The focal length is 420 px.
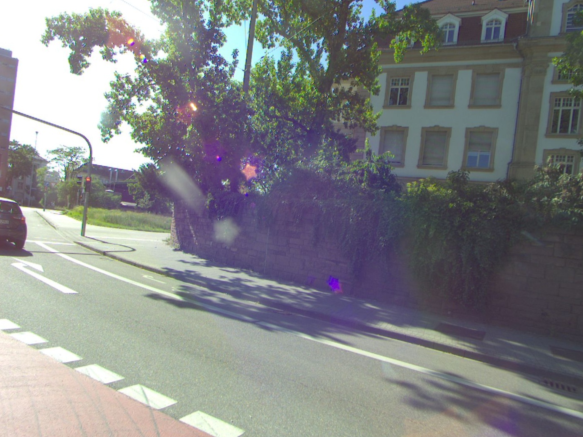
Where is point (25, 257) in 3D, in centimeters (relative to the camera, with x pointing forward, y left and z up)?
(1156, 764, -106)

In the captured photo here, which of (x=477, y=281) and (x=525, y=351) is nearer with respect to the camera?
(x=525, y=351)

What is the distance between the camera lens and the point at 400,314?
9485 millimetres

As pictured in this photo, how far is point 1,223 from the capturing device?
12.2 m

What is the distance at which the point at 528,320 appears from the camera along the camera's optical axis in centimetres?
907

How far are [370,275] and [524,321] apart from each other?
142 inches

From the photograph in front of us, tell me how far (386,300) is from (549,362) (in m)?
4.25

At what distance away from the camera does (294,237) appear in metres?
13.0

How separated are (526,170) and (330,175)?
20.9m

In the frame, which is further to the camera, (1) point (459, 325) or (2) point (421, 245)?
(2) point (421, 245)

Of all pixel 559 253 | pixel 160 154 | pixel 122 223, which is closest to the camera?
pixel 559 253

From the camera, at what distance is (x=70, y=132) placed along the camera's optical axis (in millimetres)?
21254

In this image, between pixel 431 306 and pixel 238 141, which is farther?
pixel 238 141

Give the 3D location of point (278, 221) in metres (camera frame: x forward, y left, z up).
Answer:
(13.48, 0.43, -0.09)

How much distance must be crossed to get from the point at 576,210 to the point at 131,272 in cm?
1084

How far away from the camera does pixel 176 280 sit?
11416 mm

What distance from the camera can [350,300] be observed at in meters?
10.5

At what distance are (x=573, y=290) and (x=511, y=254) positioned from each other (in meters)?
1.31

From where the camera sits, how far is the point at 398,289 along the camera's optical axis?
418 inches

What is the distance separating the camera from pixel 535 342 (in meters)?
8.16

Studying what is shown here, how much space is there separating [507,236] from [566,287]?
149 centimetres

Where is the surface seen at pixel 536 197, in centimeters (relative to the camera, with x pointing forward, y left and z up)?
(936, -535, 43)

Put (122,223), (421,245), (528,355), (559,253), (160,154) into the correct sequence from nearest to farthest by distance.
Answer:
(528,355) → (559,253) → (421,245) → (160,154) → (122,223)
